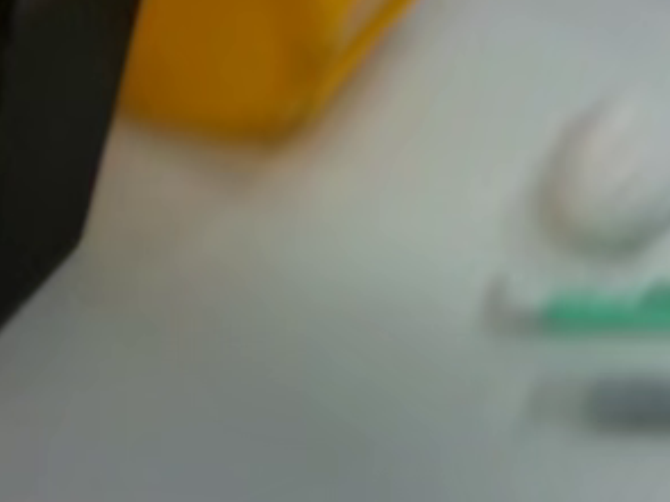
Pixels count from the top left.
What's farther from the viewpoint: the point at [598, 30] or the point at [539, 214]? The point at [598, 30], by depth.
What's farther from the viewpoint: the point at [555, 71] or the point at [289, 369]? The point at [555, 71], by depth.
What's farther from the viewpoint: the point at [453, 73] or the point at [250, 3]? The point at [453, 73], by depth.
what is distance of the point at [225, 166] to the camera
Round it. 17 in from the camera.
